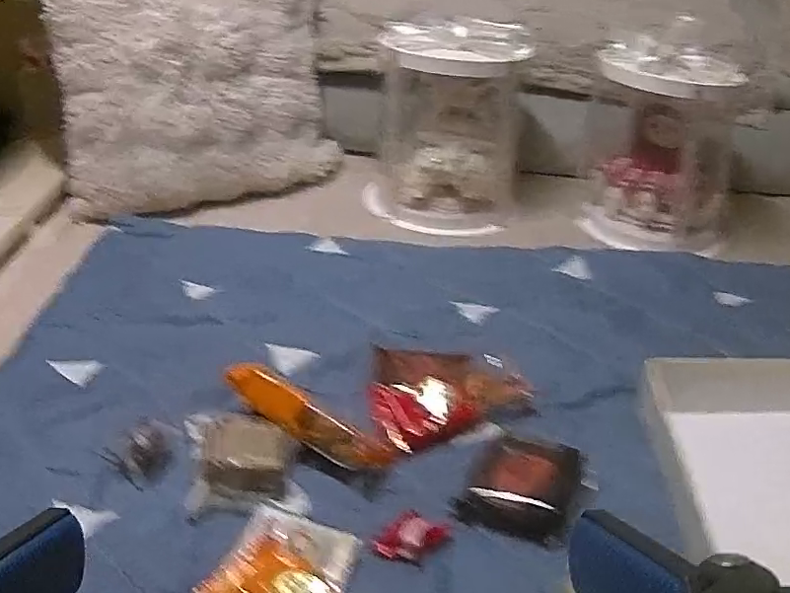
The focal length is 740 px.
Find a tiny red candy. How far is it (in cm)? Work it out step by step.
Pixel: (408, 536)
Edges: (384, 558), (433, 521)
Size in the image = √((433 − 384)² + (558 − 521)²) = 61 px
Actual size ≈ 3.9 cm
Depth = focal length × actual size ÷ size in the image = 740 × 3.9 ÷ 61 = 47.3 cm
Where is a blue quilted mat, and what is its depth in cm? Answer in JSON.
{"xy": [428, 305], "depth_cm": 68.0}
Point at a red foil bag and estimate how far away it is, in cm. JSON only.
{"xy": [428, 405], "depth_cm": 54.3}
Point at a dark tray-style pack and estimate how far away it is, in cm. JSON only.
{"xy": [520, 478], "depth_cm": 47.4}
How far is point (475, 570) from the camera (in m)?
0.441
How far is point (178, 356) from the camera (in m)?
0.598
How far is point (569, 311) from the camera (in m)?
0.666
